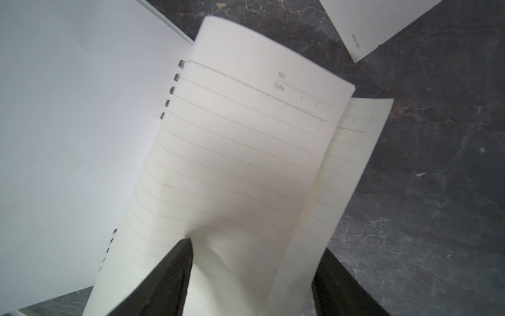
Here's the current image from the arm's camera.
(1) To line the hand up with the lined page seen at (255, 110), how far left or right, and how far up or down? (Unit: centimeters)
Solution: right by 0.2; up by 6.7
(2) How far forward of the tool tip is the lined page seen at (255, 110), along the tool axis? (Unit: centimeters)
Solution: 2.4
